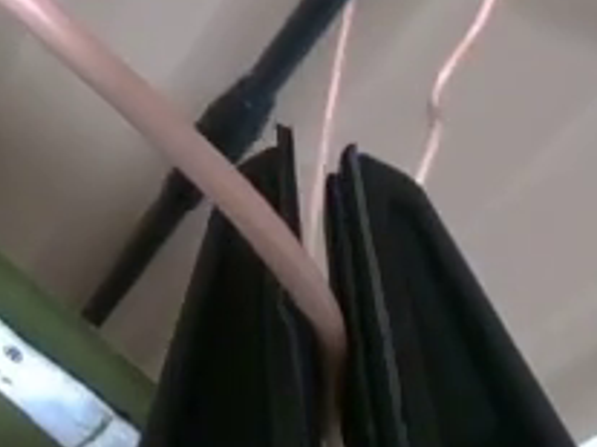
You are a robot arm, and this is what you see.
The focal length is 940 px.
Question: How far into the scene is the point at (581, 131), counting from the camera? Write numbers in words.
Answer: eight hundred sixty millimetres

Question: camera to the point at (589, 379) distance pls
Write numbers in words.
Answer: one thousand one hundred seventy-nine millimetres

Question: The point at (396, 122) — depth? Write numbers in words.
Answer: eight hundred thirty-six millimetres

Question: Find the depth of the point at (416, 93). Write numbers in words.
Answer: eight hundred six millimetres

